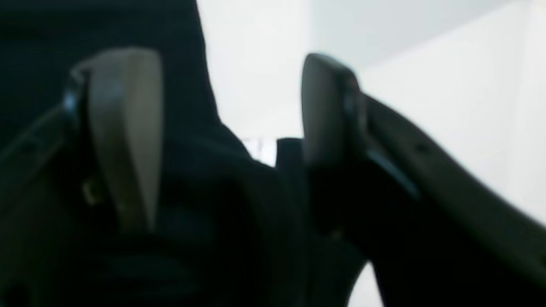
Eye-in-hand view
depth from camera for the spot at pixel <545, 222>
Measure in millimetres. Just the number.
248
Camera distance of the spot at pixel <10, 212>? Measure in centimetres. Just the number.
6.6
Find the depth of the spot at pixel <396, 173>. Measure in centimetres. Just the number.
7.9
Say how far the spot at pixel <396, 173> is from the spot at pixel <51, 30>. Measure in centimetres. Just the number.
17.0
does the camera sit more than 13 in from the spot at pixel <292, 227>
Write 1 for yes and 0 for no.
0
